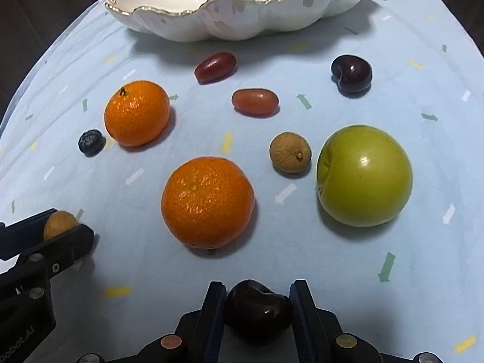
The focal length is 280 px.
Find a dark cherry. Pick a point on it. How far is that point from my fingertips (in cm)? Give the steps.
Where the fingertips would meet: at (259, 293), depth ≈ 12.9 cm
Dark cherry: at (259, 310), depth ≈ 10.5 cm
Ahead = object depth − fingertip depth = 10.5 − 12.9 = -2.4 cm
Right of the fingertips ≈ 0.0 cm
Down from the fingertips ≈ 0.0 cm
Straight-line distance = √(ahead² + right² + down²) = √((-2.4)² + 0.0² + 0.0²) = 2.4 cm
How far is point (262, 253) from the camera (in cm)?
14.1
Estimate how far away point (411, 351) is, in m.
0.112
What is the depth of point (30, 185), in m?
0.181
